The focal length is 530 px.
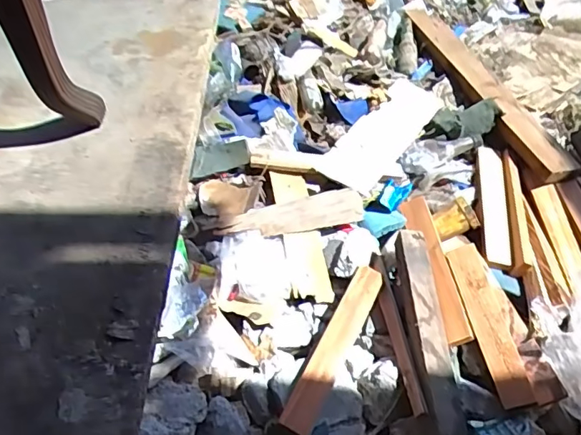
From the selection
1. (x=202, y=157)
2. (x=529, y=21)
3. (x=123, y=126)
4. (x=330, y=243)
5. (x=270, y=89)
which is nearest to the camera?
(x=123, y=126)

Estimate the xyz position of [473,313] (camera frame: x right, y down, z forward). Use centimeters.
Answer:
(32.6, 17.2, 94.8)

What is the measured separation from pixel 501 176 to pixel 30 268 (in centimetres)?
100.7

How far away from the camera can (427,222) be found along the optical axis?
3.673ft

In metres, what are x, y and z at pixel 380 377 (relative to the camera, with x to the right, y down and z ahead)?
(0.158, 0.281, 0.935)

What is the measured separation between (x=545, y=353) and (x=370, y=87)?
0.80 meters

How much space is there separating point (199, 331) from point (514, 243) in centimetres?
64.6

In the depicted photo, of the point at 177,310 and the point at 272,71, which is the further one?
the point at 272,71

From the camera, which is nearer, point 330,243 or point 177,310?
point 177,310

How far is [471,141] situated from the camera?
126.9 cm

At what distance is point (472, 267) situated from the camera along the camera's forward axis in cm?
101.2

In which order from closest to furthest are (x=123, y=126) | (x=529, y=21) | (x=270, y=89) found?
(x=123, y=126) < (x=270, y=89) < (x=529, y=21)

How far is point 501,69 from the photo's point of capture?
1.48 m

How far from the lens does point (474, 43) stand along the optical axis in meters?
1.54

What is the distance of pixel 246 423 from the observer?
927mm

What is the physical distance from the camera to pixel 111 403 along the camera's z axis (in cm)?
49.1

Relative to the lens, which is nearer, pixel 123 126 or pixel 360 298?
pixel 123 126

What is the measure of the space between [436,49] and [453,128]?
330 mm

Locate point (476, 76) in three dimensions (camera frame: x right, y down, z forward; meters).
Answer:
(0.483, -0.366, 1.376)

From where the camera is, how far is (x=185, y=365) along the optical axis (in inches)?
37.81

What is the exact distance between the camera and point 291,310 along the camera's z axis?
104.6 centimetres

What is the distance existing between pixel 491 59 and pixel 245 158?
775 mm

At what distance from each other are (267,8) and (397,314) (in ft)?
3.39
